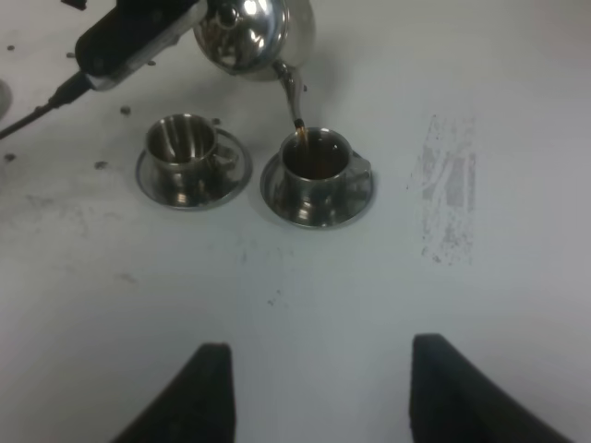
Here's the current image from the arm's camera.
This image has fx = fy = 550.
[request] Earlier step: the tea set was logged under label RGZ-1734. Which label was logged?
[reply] RGZ-1734
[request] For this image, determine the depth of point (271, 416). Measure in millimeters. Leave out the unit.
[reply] 350
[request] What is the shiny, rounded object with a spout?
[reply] A metal teapot
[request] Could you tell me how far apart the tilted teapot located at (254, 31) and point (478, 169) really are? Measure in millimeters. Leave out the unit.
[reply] 231
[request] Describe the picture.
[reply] A shiny metal pot pours brown liquid into one of two metal cups on saucers, on a scuffed white surface.
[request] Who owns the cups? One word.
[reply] Unknown
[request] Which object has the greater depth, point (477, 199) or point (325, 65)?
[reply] point (325, 65)
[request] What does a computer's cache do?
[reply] It keeps frequently used data close at hand so it can be accessed faster.
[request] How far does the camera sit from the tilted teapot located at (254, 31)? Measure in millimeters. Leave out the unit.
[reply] 367
